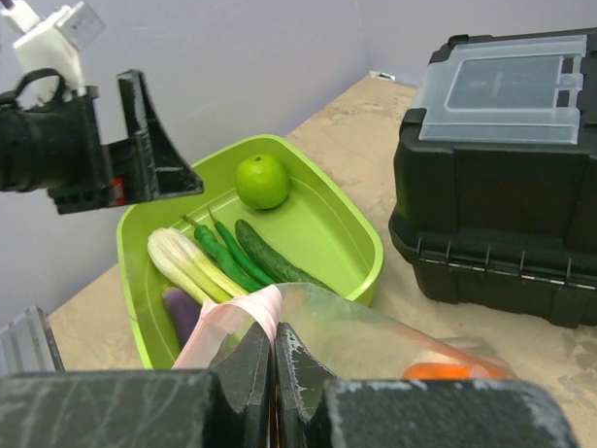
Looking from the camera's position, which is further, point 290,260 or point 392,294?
point 290,260

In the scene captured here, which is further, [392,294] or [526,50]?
[392,294]

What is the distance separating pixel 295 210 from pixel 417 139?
0.308 m

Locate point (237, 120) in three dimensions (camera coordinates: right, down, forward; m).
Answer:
(-0.106, -0.178, 0.720)

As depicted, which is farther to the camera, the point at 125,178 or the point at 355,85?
the point at 355,85

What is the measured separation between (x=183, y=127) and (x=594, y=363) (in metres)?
0.597

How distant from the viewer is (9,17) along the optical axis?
0.982ft

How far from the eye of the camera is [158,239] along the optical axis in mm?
600

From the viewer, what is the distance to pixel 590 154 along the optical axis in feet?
0.890

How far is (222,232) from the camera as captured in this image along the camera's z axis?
0.615 metres

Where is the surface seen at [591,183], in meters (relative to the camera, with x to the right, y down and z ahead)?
(0.189, -0.026, 0.279)

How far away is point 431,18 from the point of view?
66.1cm

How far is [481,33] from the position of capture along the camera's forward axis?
1.997 feet

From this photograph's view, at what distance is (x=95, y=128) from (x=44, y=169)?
0.154 ft

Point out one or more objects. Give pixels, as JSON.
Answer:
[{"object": "zipper", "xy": [265, 303]}]

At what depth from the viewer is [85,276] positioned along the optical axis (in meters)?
0.672

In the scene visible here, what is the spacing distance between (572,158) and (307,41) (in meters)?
0.558

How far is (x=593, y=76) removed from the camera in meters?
0.319
